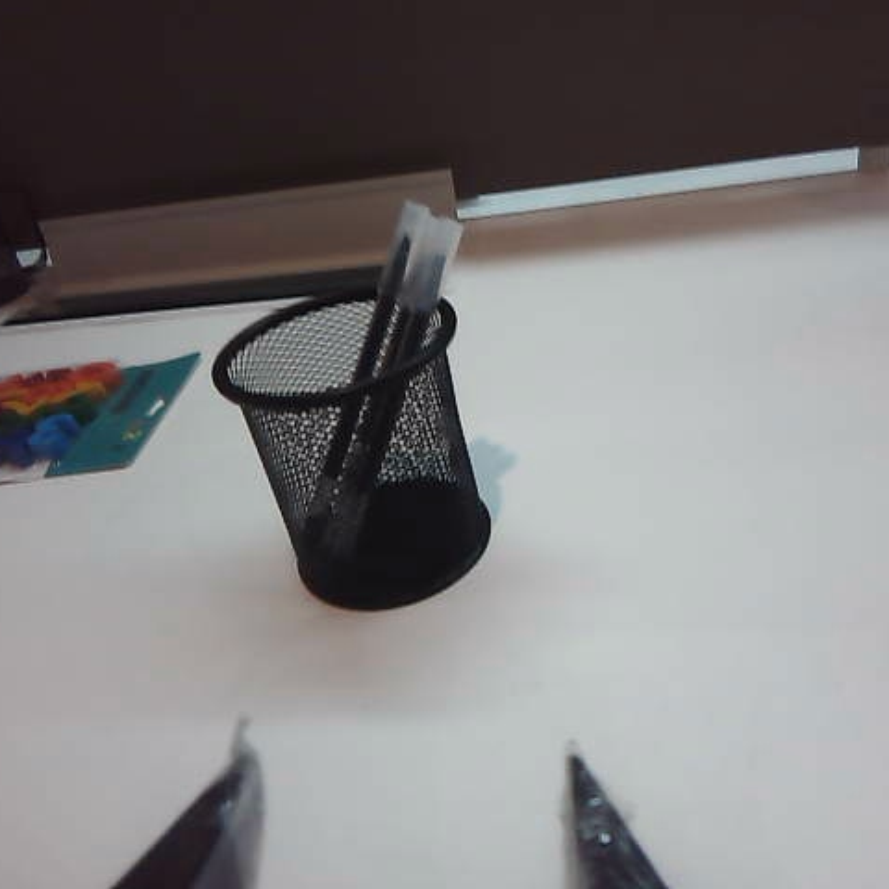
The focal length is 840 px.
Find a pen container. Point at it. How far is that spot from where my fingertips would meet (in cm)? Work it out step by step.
Where the fingertips would meet: at (408, 769), depth ≈ 9.6 cm
Pen container: at (384, 510), depth ≈ 31.2 cm
Ahead = object depth - fingertip depth = 31.2 - 9.6 = 21.6 cm
Right of the fingertips ≈ -2.9 cm
Down from the fingertips ≈ -1.2 cm
Straight-line distance = sqrt(ahead^2 + right^2 + down^2) = sqrt(21.6^2 + (-2.9)^2 + (-1.2)^2) = 21.8 cm
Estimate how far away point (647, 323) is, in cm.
49.9
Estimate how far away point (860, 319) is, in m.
0.459
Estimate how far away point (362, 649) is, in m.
0.313
